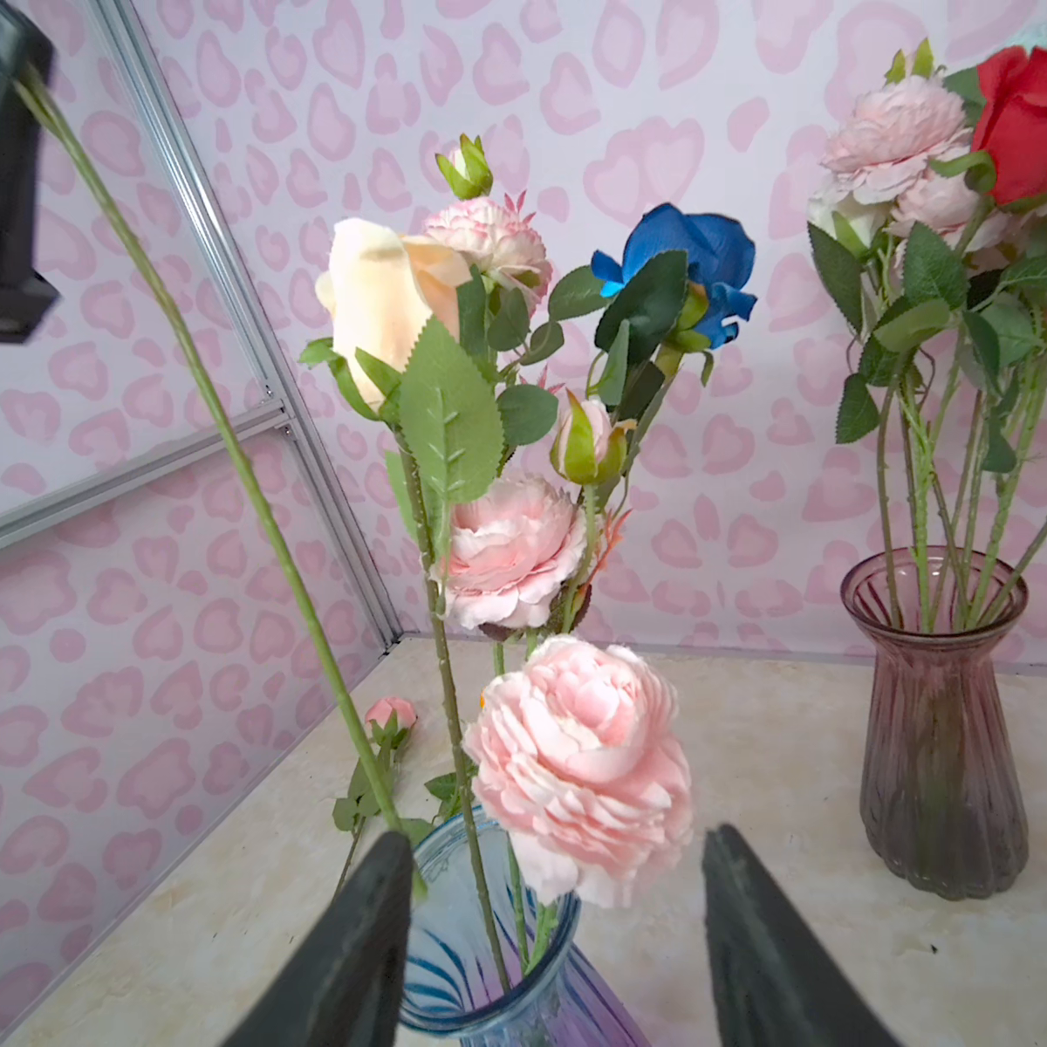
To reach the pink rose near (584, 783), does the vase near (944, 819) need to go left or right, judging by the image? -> left
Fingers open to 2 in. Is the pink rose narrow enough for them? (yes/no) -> No.
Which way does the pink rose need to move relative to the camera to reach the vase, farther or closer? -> farther
